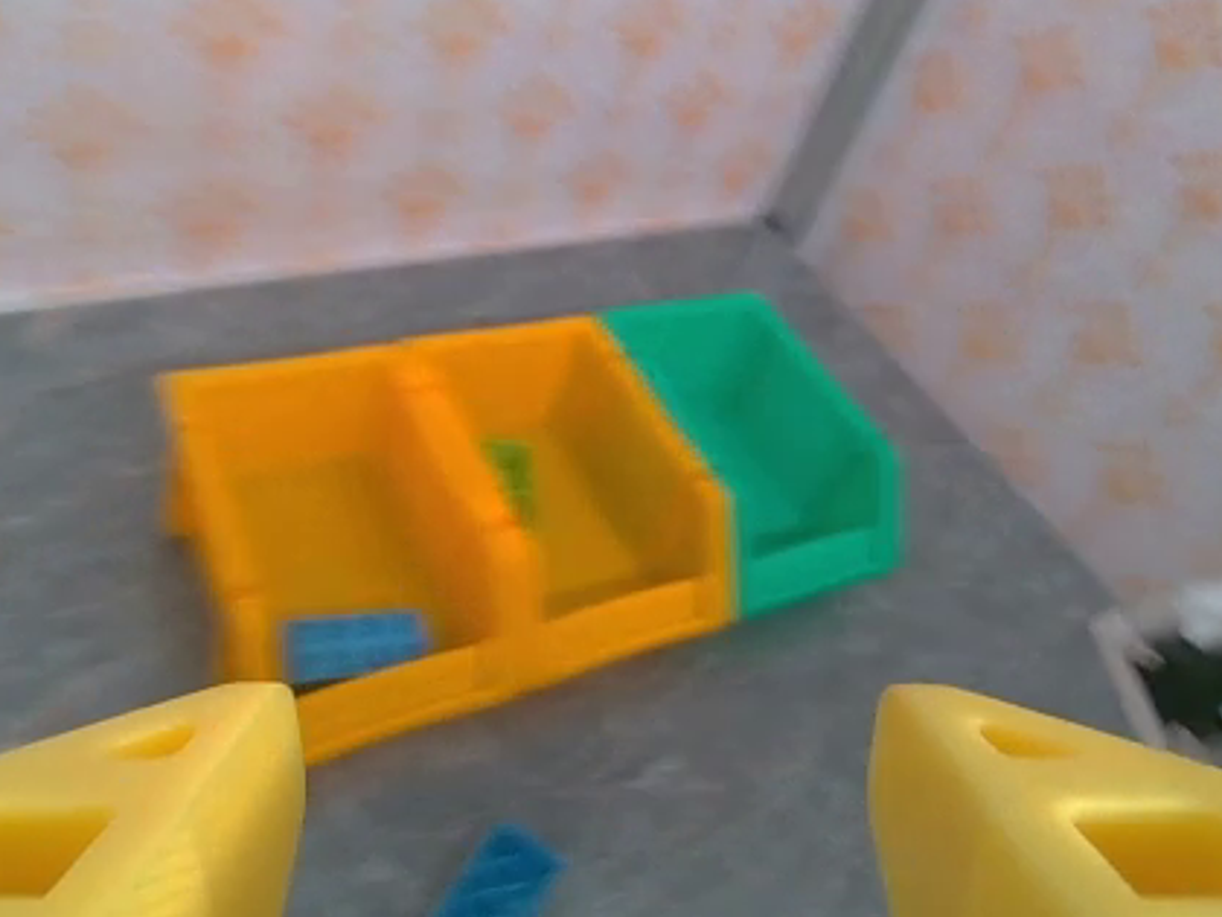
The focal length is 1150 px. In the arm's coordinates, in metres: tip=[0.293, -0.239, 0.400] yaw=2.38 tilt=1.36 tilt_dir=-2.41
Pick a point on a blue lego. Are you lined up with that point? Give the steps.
Blue lego: pixel (504, 886)
Where the gripper would land if it went straight down: below the picture
Gap right in the picture ≈ 0.082 m
Gap up in the picture ≈ 0.161 m
Picture right, in the arm's axes = (cos(yaw), sin(yaw)) = (cos(2.38), sin(2.38)) = (-0.724, 0.690)
Picture up, in the arm's axes = (-sin(yaw), cos(yaw)) = (-0.690, -0.724)
Move = gap right × picture right + gap up × picture up = 0.082 × (-0.724, 0.690) + 0.161 × (-0.690, -0.724) = (-0.170, -0.060) m
New position = tip + move = (0.293, -0.239) + (-0.170, -0.060) = (0.123, -0.299) m
Length of the move = √((-0.170)² + (-0.060)²) = 0.180 m
Lined up (within 0.02 m)? 0.180 ≥ 0.02, so no
